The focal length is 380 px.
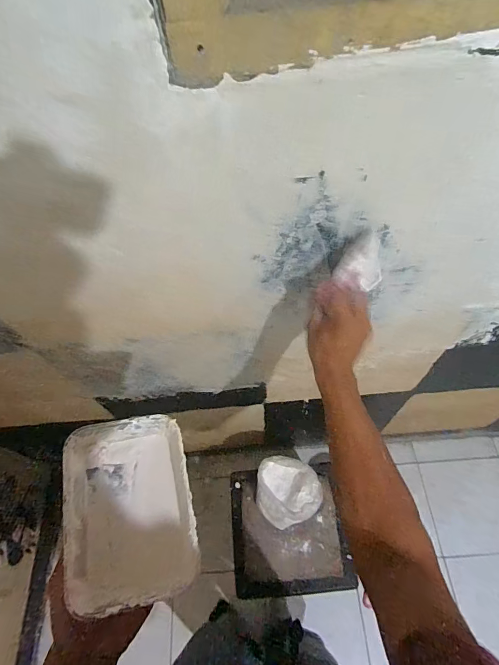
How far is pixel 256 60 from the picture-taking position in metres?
0.307

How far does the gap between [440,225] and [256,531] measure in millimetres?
822

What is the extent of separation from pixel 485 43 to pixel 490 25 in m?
0.012

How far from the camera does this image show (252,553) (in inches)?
36.95

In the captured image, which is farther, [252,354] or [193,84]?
[252,354]

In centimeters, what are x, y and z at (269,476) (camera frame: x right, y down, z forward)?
(5.0, 36.6, 95.3)

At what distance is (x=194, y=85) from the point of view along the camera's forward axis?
1.038ft

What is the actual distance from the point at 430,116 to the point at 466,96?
1.25 inches

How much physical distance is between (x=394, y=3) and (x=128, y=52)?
205 millimetres

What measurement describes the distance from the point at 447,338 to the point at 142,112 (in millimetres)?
663

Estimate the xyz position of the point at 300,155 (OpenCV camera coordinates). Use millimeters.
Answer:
(51, -177, 378)

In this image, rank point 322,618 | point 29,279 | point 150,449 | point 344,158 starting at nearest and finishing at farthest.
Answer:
point 344,158, point 150,449, point 29,279, point 322,618

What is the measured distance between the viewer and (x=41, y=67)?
28.9cm

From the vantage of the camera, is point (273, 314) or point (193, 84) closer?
point (193, 84)

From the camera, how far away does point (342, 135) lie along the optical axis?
1.188 feet

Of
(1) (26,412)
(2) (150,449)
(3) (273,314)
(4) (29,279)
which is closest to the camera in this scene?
(2) (150,449)

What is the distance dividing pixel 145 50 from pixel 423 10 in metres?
0.216

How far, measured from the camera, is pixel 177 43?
0.292m

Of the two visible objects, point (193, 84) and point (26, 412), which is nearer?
point (193, 84)

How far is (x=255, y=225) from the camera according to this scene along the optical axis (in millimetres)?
452

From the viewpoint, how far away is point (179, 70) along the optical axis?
0.306m

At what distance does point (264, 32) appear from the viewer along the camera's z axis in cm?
29.0

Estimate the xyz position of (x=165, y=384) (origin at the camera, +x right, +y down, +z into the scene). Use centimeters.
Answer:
(-18.2, 11.4, 81.6)
